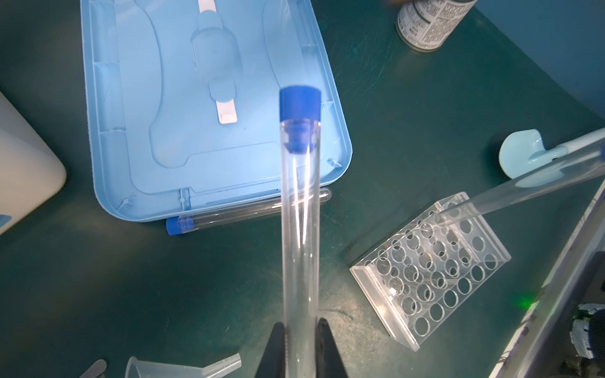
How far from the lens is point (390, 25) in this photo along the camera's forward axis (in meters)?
0.290

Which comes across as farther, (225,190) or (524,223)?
(524,223)

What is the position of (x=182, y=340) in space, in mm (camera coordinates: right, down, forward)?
(-101, 106, 185)

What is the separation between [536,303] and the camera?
23.6 cm

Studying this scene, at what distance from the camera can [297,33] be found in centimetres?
26.0

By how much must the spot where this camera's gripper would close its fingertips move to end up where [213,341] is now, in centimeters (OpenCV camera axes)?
(-7.4, 5.7, 9.4)

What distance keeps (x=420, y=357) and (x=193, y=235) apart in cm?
24.8

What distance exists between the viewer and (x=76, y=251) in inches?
7.40

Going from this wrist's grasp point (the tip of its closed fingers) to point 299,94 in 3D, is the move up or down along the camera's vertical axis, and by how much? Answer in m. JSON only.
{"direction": "up", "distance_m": 0.089}

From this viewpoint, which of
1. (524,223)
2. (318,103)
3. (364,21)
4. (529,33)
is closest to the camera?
(318,103)

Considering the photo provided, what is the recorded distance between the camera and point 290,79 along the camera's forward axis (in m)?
0.246

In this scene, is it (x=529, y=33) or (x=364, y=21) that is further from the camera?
(x=529, y=33)

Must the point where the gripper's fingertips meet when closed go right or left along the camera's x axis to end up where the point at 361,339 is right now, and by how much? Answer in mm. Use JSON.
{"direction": "right", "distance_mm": 63}

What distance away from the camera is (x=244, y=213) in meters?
0.211

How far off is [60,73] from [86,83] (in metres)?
0.048

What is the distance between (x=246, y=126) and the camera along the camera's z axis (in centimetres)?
22.8

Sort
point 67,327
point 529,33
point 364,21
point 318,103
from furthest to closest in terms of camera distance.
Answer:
point 529,33 → point 364,21 → point 67,327 → point 318,103

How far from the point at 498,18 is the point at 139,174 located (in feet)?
1.717

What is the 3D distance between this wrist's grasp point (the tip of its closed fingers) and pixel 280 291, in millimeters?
113

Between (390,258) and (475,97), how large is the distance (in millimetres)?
257

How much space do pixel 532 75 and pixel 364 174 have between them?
30.9 centimetres

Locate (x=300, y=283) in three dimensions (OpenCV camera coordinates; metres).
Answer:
(0.001, 0.028, 0.088)

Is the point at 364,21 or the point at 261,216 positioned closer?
the point at 261,216

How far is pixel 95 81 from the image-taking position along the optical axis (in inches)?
8.23

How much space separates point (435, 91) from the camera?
27.8 centimetres

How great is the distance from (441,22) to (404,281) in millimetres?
283

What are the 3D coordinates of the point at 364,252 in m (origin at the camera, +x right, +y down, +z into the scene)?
(0.070, 0.041, 0.222)
